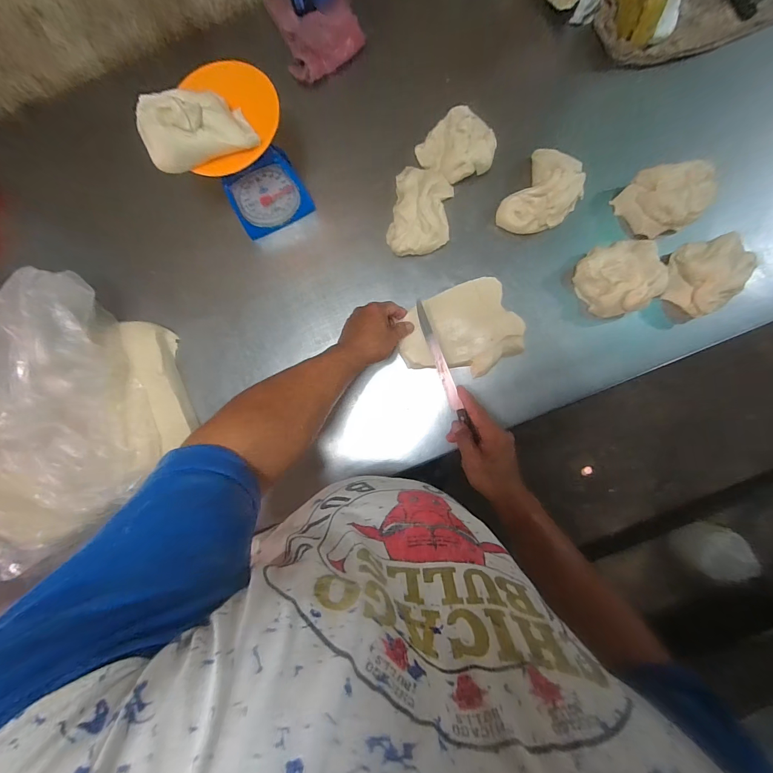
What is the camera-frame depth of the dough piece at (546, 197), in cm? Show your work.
Edge pixels: (570, 155), (518, 235)
Physical size parallel to the image plane: about 14.8 cm
Apparent size = sqrt((570 - 518)^2 + (235 - 155)^2) = 95 px
Focal length: about 360 px
Depth = focal length * physical size / apparent size = 360 * 14.8 / 95 = 56.1 cm
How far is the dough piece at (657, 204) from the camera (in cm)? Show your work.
Edge pixels: (613, 213), (717, 178)
Physical size parallel to the image plane: about 16.7 cm
Apparent size = sqrt((717 - 613)^2 + (213 - 178)^2) = 110 px
Depth = focal length * physical size / apparent size = 360 * 16.7 / 110 = 54.7 cm
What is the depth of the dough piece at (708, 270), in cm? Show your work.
Edge pixels: (662, 300), (741, 238)
Physical size parallel to the image plane: about 15.3 cm
Apparent size = sqrt((741 - 662)^2 + (300 - 238)^2) = 100 px
Depth = focal length * physical size / apparent size = 360 * 15.3 / 100 = 55.1 cm
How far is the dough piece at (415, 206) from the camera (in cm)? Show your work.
Edge pixels: (419, 167), (419, 256)
Physical size parallel to the image plane: about 14.2 cm
Apparent size = 256 - 167 = 89 px
Depth = focal length * physical size / apparent size = 360 * 14.2 / 89 = 57.4 cm
